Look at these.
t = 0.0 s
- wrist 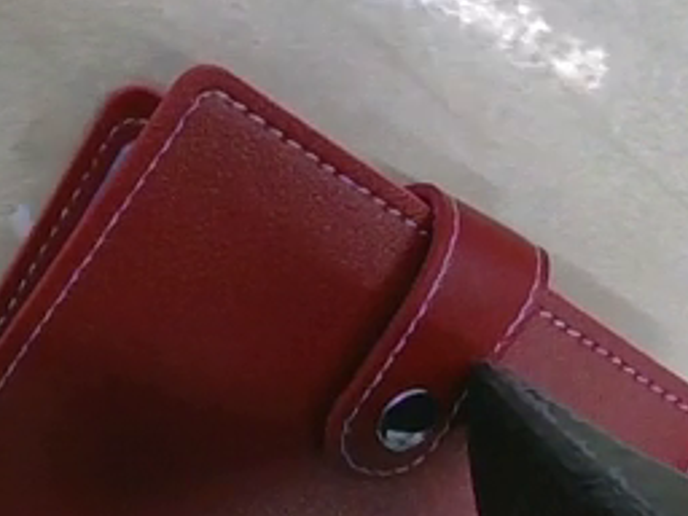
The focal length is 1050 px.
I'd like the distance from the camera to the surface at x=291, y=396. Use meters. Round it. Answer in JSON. {"estimate_m": 0.14}
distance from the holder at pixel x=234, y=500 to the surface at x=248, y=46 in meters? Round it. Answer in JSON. {"estimate_m": 0.06}
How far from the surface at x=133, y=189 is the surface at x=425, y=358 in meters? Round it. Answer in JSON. {"estimate_m": 0.05}
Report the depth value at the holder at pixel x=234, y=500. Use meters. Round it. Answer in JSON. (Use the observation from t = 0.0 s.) {"estimate_m": 0.15}
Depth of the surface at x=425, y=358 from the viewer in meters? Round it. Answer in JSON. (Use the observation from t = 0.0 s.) {"estimate_m": 0.14}
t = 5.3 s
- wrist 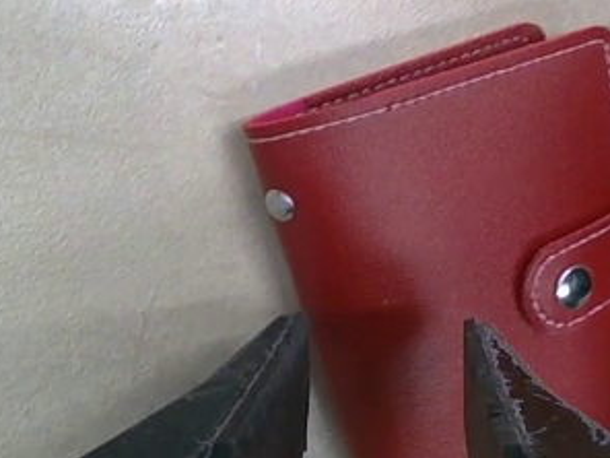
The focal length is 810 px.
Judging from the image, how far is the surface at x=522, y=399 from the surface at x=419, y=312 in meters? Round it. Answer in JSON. {"estimate_m": 0.06}
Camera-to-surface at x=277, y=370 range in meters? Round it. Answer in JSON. {"estimate_m": 0.12}
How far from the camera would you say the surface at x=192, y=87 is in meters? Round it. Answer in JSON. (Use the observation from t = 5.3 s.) {"estimate_m": 0.16}
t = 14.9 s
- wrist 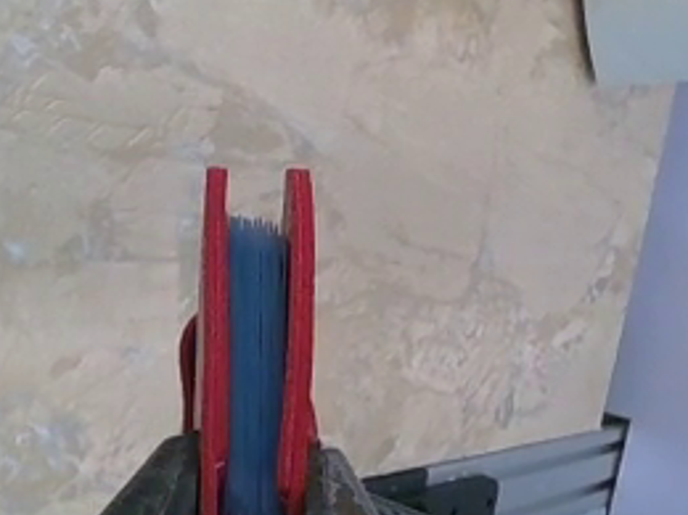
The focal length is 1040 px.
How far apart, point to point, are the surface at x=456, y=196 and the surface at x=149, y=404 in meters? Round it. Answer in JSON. {"estimate_m": 0.22}
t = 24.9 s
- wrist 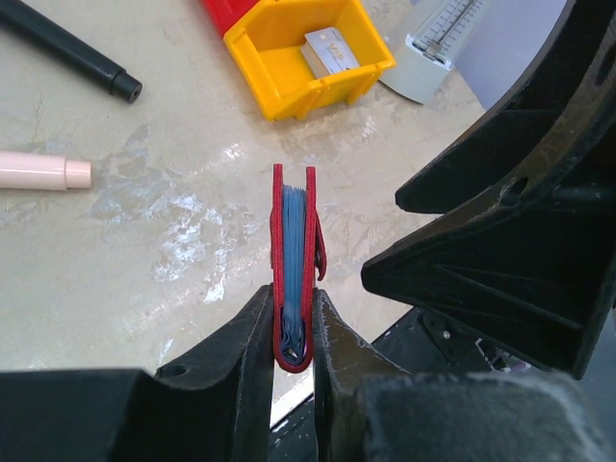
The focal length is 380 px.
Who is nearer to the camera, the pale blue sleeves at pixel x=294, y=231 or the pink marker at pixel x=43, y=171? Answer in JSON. {"estimate": "pale blue sleeves"}
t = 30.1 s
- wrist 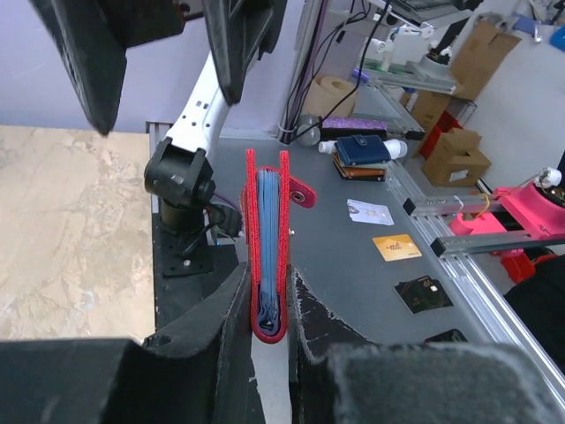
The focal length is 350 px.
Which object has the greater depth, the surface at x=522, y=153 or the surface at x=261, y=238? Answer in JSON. {"estimate": "surface at x=522, y=153"}
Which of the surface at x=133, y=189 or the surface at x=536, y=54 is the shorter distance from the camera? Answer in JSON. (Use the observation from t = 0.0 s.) {"estimate": "surface at x=133, y=189"}
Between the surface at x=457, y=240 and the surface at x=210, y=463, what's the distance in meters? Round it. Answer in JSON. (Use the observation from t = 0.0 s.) {"estimate_m": 0.05}
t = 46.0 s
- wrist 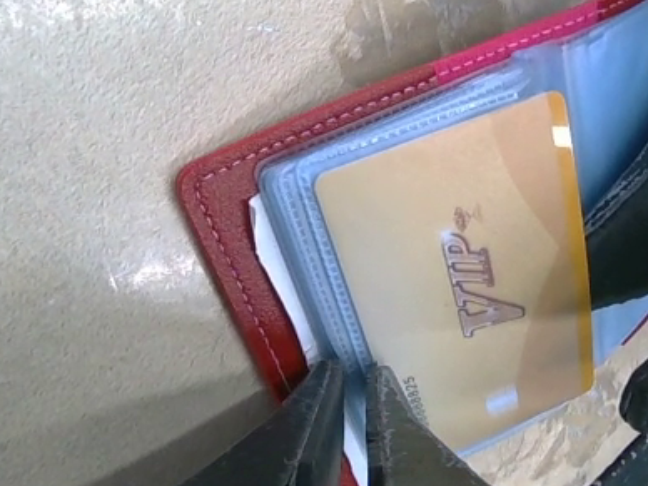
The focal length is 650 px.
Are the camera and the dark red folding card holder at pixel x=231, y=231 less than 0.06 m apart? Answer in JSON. {"estimate": false}
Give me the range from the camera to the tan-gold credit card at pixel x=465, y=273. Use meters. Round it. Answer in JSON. {"estimate_m": 0.14}
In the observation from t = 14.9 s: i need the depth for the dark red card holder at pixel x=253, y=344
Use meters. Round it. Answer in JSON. {"estimate_m": 0.14}
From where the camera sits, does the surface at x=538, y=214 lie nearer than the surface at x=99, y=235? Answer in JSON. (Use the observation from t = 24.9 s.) {"estimate": true}
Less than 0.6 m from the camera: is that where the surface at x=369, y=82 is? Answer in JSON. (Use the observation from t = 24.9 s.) {"estimate": true}
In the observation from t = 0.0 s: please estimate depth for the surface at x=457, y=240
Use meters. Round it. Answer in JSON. {"estimate_m": 0.14}
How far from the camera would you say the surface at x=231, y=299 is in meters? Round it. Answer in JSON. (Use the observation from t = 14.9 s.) {"estimate_m": 0.14}
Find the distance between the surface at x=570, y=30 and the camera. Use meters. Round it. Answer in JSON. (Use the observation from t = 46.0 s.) {"estimate_m": 0.14}
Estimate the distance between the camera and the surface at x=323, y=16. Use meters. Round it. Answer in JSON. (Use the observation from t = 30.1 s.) {"estimate_m": 0.63}
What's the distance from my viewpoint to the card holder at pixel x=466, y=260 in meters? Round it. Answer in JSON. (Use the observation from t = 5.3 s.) {"estimate_m": 0.16}
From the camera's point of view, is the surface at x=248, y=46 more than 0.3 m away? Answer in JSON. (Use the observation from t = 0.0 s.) {"estimate": false}
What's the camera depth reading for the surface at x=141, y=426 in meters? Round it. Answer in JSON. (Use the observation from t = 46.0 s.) {"estimate_m": 0.13}
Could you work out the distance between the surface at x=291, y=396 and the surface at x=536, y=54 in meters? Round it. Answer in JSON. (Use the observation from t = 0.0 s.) {"estimate_m": 0.06}
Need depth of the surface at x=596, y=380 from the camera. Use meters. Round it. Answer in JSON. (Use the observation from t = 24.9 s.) {"estimate_m": 0.54}
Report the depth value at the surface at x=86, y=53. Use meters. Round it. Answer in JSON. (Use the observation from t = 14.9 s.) {"estimate_m": 0.34}
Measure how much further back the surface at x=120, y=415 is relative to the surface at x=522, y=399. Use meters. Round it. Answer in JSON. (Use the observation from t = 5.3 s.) {"estimate_m": 0.06}
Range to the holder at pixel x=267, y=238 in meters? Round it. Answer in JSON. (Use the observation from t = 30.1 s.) {"estimate_m": 0.13}
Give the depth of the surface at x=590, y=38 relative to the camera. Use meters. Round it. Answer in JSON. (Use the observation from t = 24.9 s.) {"estimate_m": 0.13}
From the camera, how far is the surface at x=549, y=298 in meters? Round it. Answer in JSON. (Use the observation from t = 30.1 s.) {"estimate_m": 0.83}
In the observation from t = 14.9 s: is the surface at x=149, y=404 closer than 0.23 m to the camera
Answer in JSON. {"estimate": false}
